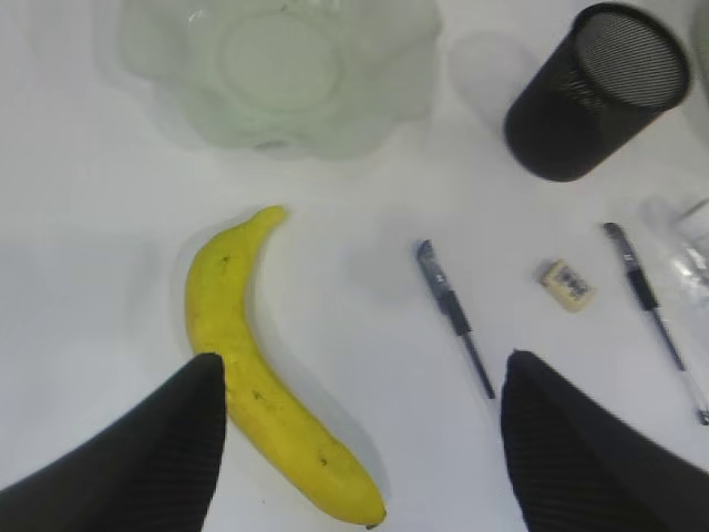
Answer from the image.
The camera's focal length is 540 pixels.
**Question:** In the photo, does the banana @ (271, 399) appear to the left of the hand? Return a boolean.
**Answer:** True

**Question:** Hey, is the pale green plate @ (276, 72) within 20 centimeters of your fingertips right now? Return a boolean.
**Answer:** False

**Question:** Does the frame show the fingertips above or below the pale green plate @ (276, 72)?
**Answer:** Below.

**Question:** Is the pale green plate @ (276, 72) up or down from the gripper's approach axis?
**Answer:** Up.

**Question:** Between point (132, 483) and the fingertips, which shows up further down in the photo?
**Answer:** Point (132, 483).

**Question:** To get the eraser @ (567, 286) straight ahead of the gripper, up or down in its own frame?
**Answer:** Down.

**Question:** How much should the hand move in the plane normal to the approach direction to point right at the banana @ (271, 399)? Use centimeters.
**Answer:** Left by 4.8 centimeters; down by 10.7 centimeters.

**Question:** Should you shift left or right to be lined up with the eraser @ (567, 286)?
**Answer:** Right.

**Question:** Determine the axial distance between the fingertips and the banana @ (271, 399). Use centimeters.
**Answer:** Around 14.7 centimeters.

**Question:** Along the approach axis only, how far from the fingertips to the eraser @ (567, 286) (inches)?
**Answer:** Around 9.9 inches.

